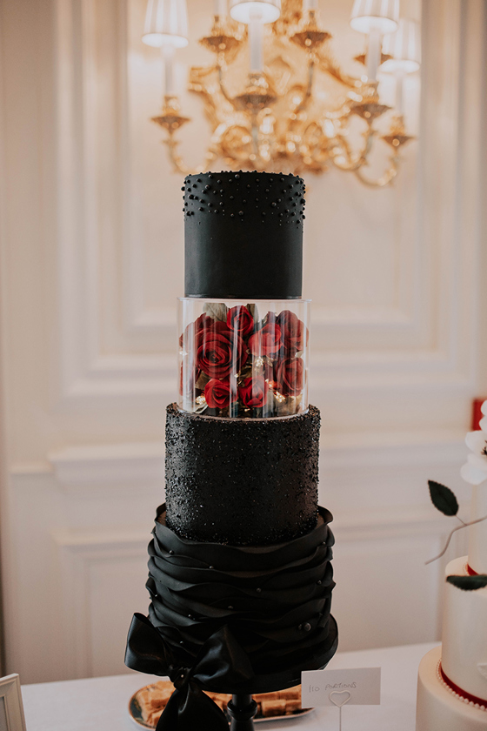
Which one is deeper in the image, the white lampshade at pixel (x=403, y=48) or the black fabric-like icing ruffle?
The white lampshade sits farther back.
Estimate the camera's range to the four-tier cake at pixel (x=239, y=463). Measure in m.
Maybe 1.025 m.
How much distance separates the camera from the white place card, in m?
I'd estimate 1.082 m.
At what distance from the camera does the point at (x=115, y=289) appear, in m?
Close to 1.709 m.
